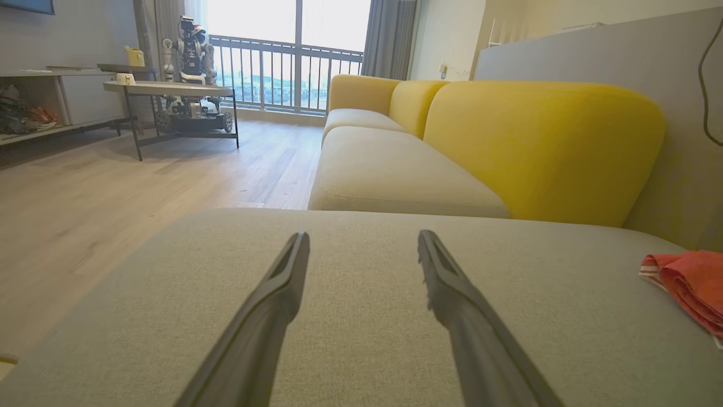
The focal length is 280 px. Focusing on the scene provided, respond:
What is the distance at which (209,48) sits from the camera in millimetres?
2464

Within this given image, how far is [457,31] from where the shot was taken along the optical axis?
6.620 feet

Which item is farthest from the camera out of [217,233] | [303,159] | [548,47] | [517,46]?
[303,159]

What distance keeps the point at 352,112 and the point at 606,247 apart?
2.141 m

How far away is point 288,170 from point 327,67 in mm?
2409

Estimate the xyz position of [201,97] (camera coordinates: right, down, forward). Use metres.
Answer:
(-1.567, -1.157, 2.653)

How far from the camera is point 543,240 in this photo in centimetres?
47.4

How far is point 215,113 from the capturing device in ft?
8.781

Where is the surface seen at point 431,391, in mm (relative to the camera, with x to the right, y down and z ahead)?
(58, 146, 226)

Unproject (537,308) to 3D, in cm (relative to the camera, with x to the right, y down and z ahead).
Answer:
(20.4, 10.8, 31.6)

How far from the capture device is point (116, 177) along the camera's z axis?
1.464m

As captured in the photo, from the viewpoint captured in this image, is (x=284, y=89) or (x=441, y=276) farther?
(x=284, y=89)

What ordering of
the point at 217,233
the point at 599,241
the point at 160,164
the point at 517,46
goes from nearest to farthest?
1. the point at 217,233
2. the point at 599,241
3. the point at 517,46
4. the point at 160,164

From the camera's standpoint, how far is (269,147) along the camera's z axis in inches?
95.10

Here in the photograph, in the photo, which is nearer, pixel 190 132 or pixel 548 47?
pixel 548 47

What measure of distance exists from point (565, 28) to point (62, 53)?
335.5 cm

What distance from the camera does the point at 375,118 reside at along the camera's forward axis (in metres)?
2.060

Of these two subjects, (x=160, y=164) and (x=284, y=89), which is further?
(x=284, y=89)

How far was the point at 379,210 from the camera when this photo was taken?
71.2 cm

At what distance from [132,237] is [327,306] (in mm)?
1079

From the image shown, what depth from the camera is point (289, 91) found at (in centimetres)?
372.7

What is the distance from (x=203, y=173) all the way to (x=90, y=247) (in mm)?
835

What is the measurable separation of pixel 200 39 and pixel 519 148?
3.133 meters
